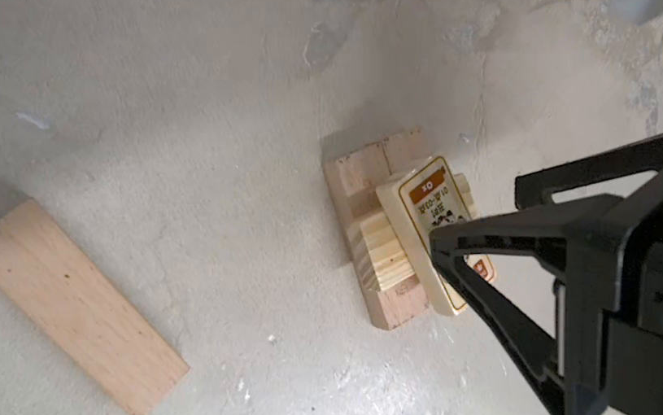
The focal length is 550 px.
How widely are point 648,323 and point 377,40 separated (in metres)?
0.181

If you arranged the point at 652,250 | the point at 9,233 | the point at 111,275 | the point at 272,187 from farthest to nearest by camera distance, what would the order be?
the point at 272,187
the point at 111,275
the point at 9,233
the point at 652,250

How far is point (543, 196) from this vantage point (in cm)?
21.7

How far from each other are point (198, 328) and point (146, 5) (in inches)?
4.51

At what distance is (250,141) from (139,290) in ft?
0.230

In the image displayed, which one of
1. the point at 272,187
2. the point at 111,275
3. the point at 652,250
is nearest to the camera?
the point at 652,250

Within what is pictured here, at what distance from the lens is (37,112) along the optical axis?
0.200 meters

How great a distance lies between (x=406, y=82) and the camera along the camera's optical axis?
26.8cm

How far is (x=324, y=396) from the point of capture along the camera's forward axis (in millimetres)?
240

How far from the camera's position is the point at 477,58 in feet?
0.945

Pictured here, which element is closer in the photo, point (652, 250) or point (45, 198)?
point (652, 250)

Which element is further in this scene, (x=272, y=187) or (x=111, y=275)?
(x=272, y=187)

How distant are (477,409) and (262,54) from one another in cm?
19.5

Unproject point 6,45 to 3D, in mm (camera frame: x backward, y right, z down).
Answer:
(-198, -105, -49)

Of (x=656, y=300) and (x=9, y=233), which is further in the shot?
(x=9, y=233)

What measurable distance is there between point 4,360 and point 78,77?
93 mm

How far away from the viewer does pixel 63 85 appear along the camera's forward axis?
0.204 metres

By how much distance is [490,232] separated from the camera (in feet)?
0.557

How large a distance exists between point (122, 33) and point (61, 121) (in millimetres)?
37

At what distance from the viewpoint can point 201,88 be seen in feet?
0.738

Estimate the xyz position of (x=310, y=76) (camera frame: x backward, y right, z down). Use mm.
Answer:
(-246, -8, -52)

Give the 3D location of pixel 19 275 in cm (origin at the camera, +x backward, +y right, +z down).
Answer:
(-18.2, -9.7, 2.1)

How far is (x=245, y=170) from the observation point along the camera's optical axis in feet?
0.757
